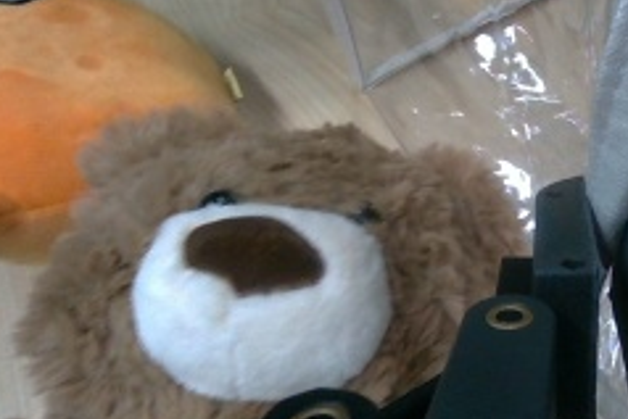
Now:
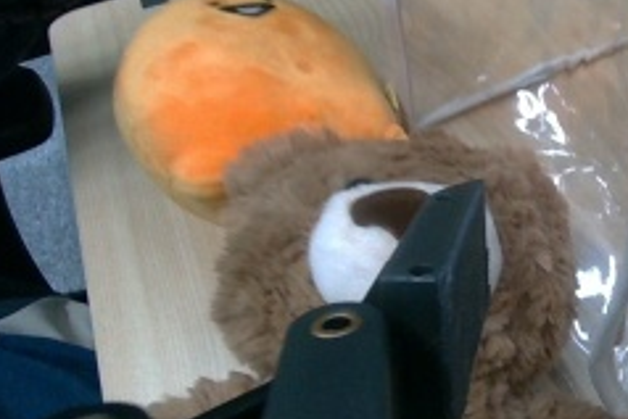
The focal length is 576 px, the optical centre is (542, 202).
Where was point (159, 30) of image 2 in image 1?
out of view
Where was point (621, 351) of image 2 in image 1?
hidden
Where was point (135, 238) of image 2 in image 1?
out of view
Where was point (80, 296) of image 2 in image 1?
out of view
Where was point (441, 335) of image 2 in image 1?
on the gripper
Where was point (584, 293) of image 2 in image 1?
hidden
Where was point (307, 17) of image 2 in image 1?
out of view
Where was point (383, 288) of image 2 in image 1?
on the gripper
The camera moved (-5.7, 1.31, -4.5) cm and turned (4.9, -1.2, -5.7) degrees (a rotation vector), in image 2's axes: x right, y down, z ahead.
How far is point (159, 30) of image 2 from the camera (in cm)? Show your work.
Match in image 1: out of view, so can't triangulate
Depth by eye ≈ 27.5 cm
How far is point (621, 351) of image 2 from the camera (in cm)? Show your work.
Match in image 1: hidden, so can't triangulate
Depth by eye ≈ 27.6 cm
